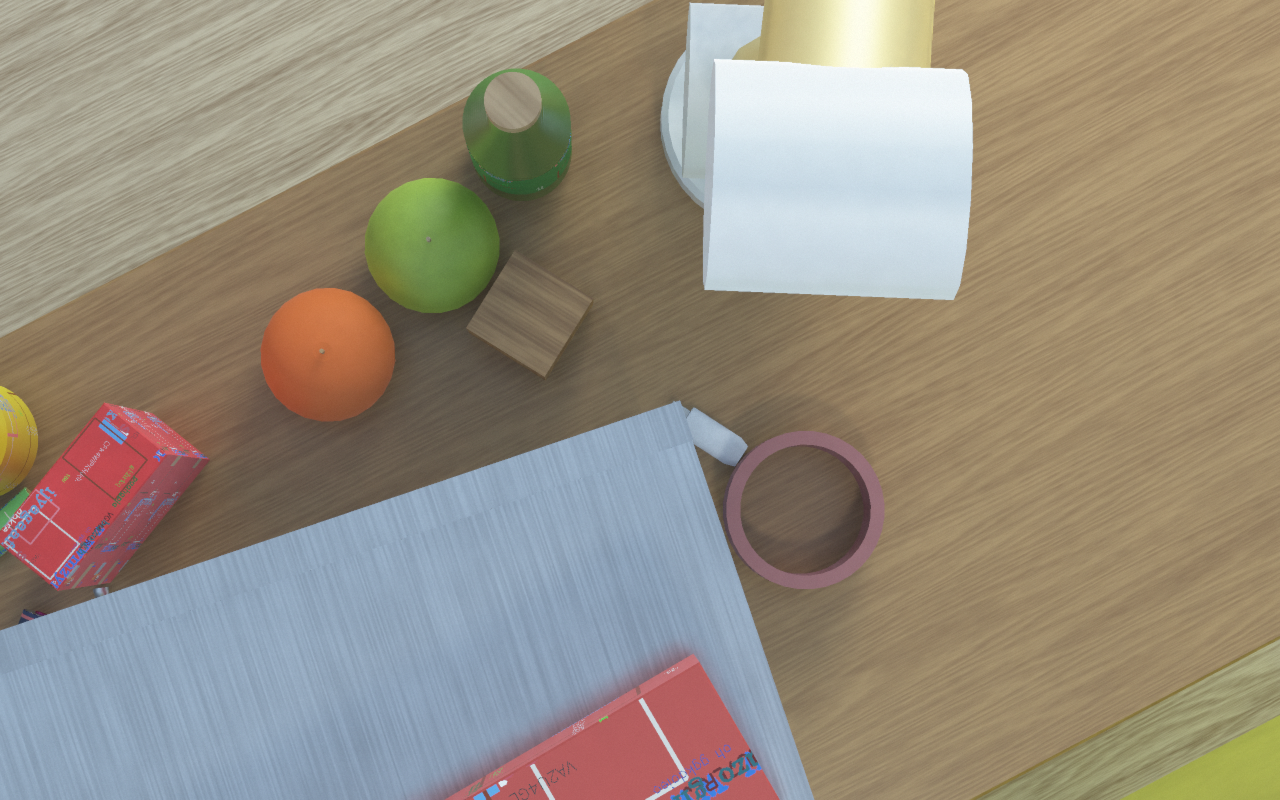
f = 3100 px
Could you estimate how far the bottle at (518, 134) is from the camera?
1) 1.65 m
2) 3.39 m
3) 0.80 m
4) 6.96 m
1
Could you estimate how far the box at (102, 498) is from the camera?
1) 1.65 m
2) 0.82 m
3) 0.41 m
4) 0.20 m
1
Could you estimate how far the plug at (714, 437) is from the camera?
1) 2.92 m
2) 4.63 m
3) 1.16 m
4) 1.84 m
4
Could you estimate how far point (548, 778) is from the camera?
1) 1.80 m
2) 2.73 m
3) 1.18 m
3
Could you estimate how far point (1040, 758) is from the camera?
1) 3.78 m
2) 1.84 m
3) 7.75 m
2
Could you estimate how far point (194, 309) is from the camera?
1) 0.45 m
2) 0.91 m
3) 1.84 m
4) 0.22 m
3
Now determine: point (676, 170) or point (550, 738), which is farther from the camera?
1) point (676, 170)
2) point (550, 738)
1
